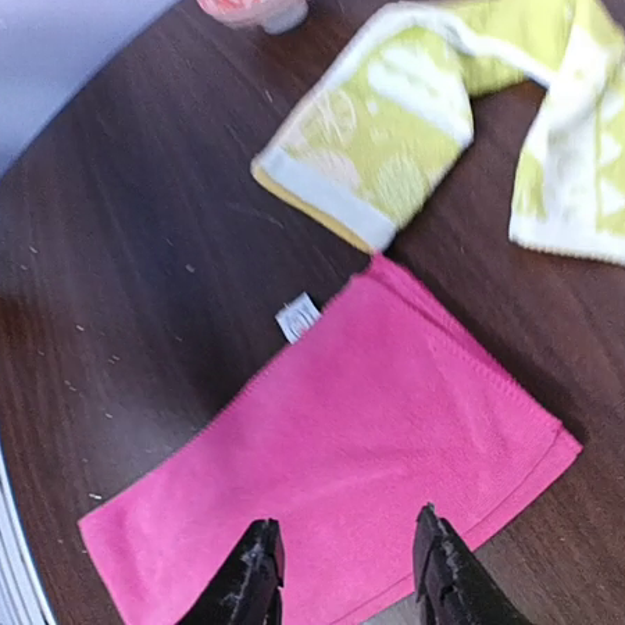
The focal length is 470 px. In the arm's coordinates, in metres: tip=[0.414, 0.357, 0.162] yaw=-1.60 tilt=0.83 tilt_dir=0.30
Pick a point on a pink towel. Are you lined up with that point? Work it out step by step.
Pink towel: pixel (385, 415)
Spot straight below the gripper: (443, 490)
Offset right in the image ≈ -0.029 m
Offset up in the image ≈ 0.040 m
Image right, in the arm's axes = (cos(yaw), sin(yaw)) = (cos(-1.60), sin(-1.60)) = (-0.029, -1.000)
Image up, in the arm's axes = (-sin(yaw), cos(yaw)) = (1.000, -0.029)
Move = offset right * image right + offset up * image up = -0.029 * (-0.029, -1.000) + 0.040 * (1.000, -0.029) = (0.041, 0.028) m
Goal = tip + move = (0.414, 0.357) + (0.041, 0.028) = (0.455, 0.385) m
Distance to move = sqrt(0.041^2 + 0.028^2) = 0.050 m
Lined up (within 0.02 m)? 0.050 >= 0.02, so no
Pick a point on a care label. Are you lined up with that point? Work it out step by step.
Care label: pixel (299, 315)
Spot straight below the gripper: (443, 490)
Offset right in the image ≈ -0.082 m
Offset up in the image ≈ 0.105 m
Image right, in the arm's axes = (cos(yaw), sin(yaw)) = (cos(-1.60), sin(-1.60)) = (-0.029, -1.000)
Image up, in the arm's axes = (-sin(yaw), cos(yaw)) = (1.000, -0.029)
Move = offset right * image right + offset up * image up = -0.082 * (-0.029, -1.000) + 0.105 * (1.000, -0.029) = (0.107, 0.079) m
Goal = tip + move = (0.414, 0.357) + (0.107, 0.079) = (0.521, 0.436) m
Distance to move = sqrt(0.107^2 + 0.079^2) = 0.133 m
Lined up (within 0.02 m)? 0.133 >= 0.02, so no
